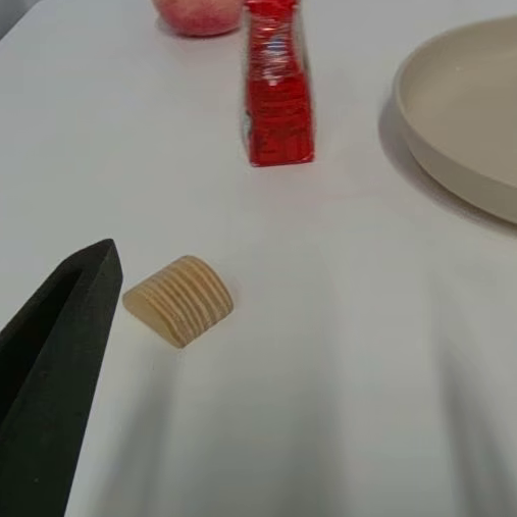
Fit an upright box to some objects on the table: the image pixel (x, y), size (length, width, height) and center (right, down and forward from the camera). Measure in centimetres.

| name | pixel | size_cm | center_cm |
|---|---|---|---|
| ridged wooden block | [184, 299] | [3.2, 3.1, 1.6] | [-3.2, 1.7, 26.8] |

